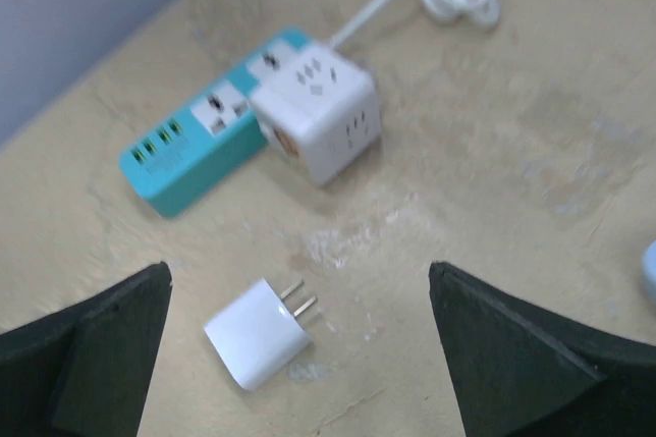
- gripper tip distance to the small white plug at pixel (257,335): 3.7 inches
- required lateral move for the teal power strip: left
- the teal power strip depth along approach from fingertips: 5.6 inches
